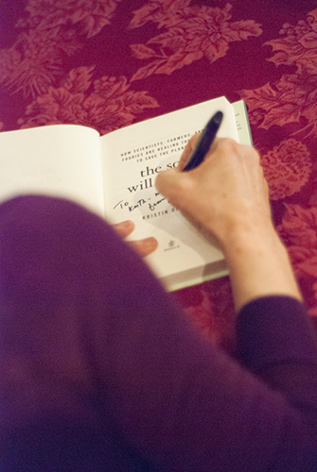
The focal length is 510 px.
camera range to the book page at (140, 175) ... 69 cm.
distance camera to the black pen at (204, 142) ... 61 cm.
